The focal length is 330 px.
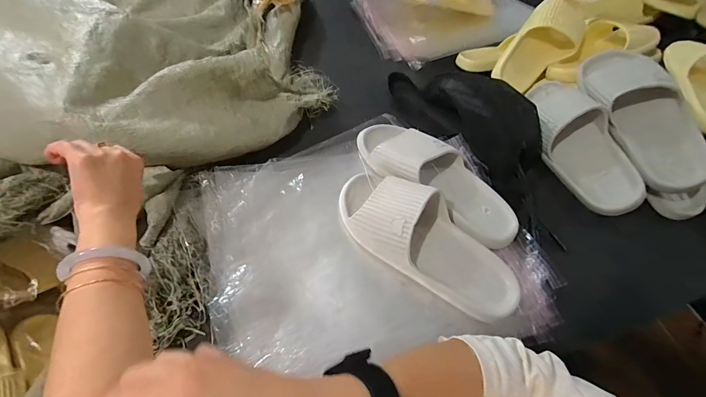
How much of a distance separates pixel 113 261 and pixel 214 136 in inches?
10.61

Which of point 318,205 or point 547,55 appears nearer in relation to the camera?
point 318,205

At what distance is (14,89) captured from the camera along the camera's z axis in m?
0.446

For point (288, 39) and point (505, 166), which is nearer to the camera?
point (505, 166)

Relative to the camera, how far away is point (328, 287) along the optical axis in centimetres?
44.3

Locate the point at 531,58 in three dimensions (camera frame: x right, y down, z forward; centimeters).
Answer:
(36.2, -28.4, 67.9)

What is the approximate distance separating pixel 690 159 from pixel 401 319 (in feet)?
1.636

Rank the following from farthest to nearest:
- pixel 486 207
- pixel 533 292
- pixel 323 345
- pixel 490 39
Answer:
1. pixel 490 39
2. pixel 486 207
3. pixel 533 292
4. pixel 323 345

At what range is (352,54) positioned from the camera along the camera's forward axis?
79.7 centimetres

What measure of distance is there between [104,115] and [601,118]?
759 mm

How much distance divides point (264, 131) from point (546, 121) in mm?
488

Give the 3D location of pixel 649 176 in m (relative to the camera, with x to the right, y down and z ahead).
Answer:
(0.464, -0.035, 0.526)

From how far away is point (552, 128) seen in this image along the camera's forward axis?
0.579m

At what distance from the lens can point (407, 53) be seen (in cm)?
76.5

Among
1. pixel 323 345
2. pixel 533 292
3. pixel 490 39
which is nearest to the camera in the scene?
pixel 323 345

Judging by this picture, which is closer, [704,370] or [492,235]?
[492,235]

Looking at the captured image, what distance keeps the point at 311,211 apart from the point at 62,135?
33.2cm

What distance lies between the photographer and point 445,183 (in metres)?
0.527

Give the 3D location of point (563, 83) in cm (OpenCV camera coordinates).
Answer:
(40.6, -22.2, 64.8)

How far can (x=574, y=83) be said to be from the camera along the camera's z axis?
2.066 ft

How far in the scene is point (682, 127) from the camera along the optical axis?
52.8 cm

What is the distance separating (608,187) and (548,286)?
243mm

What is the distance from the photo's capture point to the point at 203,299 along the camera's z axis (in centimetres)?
43.6
